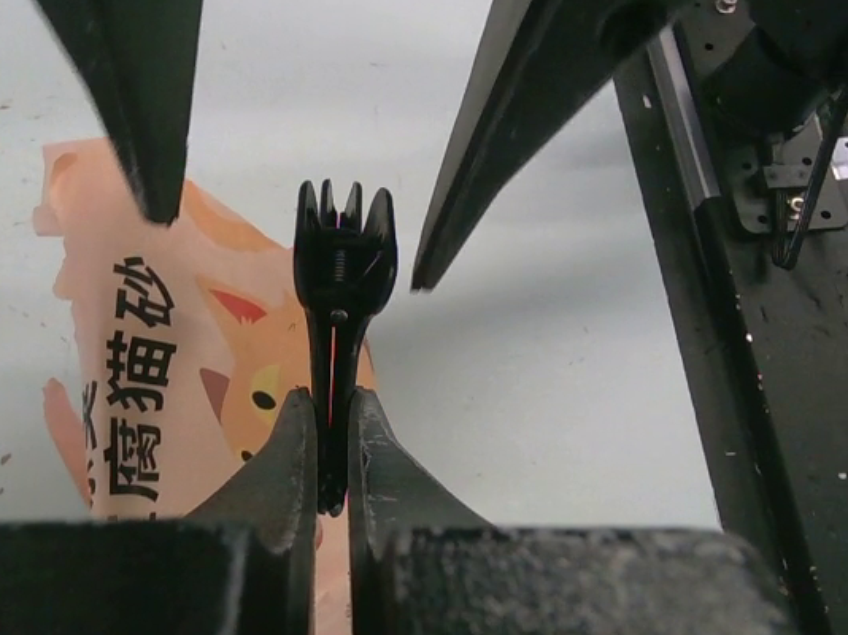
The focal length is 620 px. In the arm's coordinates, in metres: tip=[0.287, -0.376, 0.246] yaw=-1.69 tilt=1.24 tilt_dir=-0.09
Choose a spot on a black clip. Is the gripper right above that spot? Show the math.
Black clip: pixel (346, 259)
Going straight down, the gripper lands at: (342, 392)
Gap right in the image ~ 0.003 m
Gap up in the image ~ 0.028 m
Image right, in the arm's axes = (cos(yaw), sin(yaw)) = (cos(-1.69), sin(-1.69)) = (-0.119, -0.993)
Image up, in the arm's axes = (-sin(yaw), cos(yaw)) = (0.993, -0.119)
Move = gap right * image right + gap up * image up = 0.003 * (-0.119, -0.993) + 0.028 * (0.993, -0.119) = (0.027, -0.006) m
Target = tip + move = (0.287, -0.376) + (0.027, -0.006) = (0.314, -0.382) m
Distance to move = sqrt(0.027**2 + (-0.006)**2) = 0.028 m
Lined up (within 0.02 m)? 0.028 >= 0.02, so no
